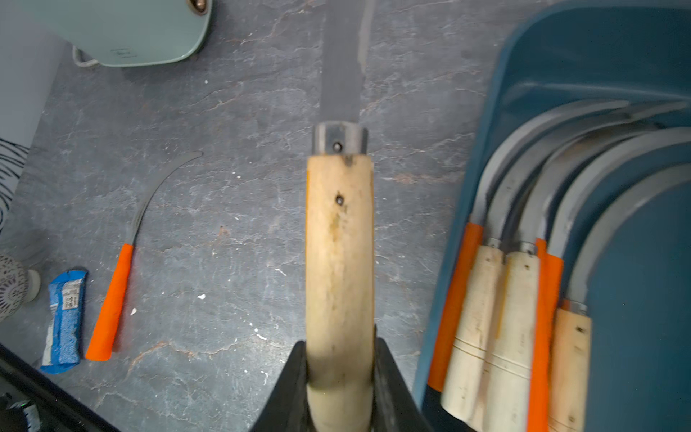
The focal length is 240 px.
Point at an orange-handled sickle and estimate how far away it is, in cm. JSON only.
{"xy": [99, 351], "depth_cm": 31.8}
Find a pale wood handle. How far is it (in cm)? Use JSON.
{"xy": [339, 230], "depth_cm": 6.7}
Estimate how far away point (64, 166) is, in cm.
42.2
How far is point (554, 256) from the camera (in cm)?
20.5
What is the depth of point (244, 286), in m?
0.300
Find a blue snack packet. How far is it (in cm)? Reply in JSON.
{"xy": [61, 354], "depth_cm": 34.2}
